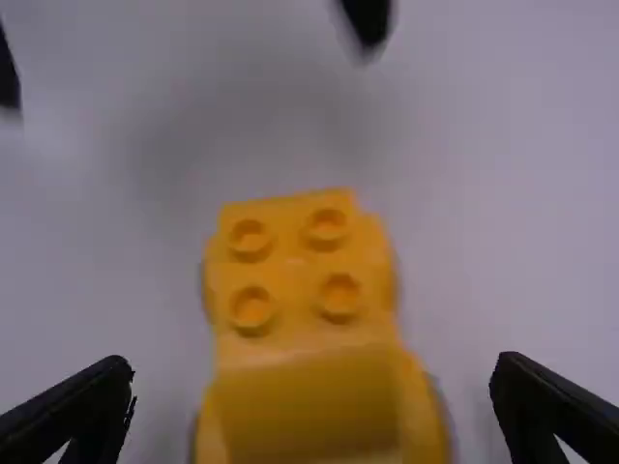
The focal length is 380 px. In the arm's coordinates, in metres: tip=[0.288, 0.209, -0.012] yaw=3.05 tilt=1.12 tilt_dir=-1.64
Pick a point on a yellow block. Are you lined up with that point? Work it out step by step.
Yellow block: at (319, 384)
Where the gripper would land, going straight down: (313, 375)
Gap right in the image ≈ 0.002 m
Gap up in the image ≈ -0.006 m
Image right, in the arm's axes = (cos(yaw), sin(yaw)) = (cos(3.05), sin(3.05)) = (-0.996, 0.091)
Image up, in the arm's axes = (-sin(yaw), cos(yaw)) = (-0.091, -0.996)
Move = gap right * image right + gap up * image up = 0.002 * (-0.996, 0.091) + (-0.006) * (-0.091, -0.996) = (-0.001, 0.006) m
New position = tip + move = (0.288, 0.209) + (-0.001, 0.006) = (0.287, 0.215) m
Distance to move = sqrt((-0.001)^2 + 0.006^2) = 0.006 m
Lined up (within 0.02 m)? 0.006 < 0.02, so yes
